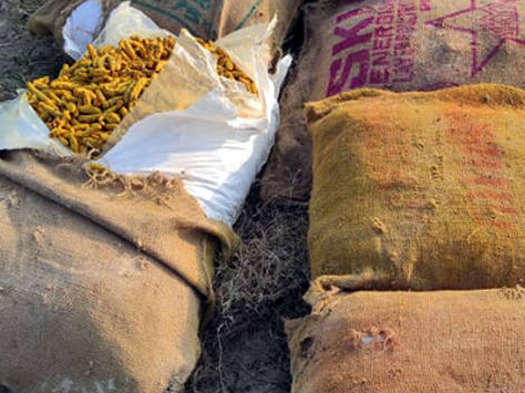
The actual distance between the burlap sack at (479, 53) and the pile of turmeric at (109, 89) is close to 0.78m.
The actual distance between the white plastic sheet at (176, 116) and the spot at pixel (172, 0) is close to 0.44m.
The actual distance between the spot at pixel (119, 42) and the spot at pixel (120, 115) is close to 0.24m.
Along the camera's viewing axis, the spot at pixel (120, 115) is 1.99m out.
The z-distance from the camera to the spot at pixel (119, 42) is 2.15m.
The white plastic sheet at (176, 116) lies at roughly 1.94m from the camera.
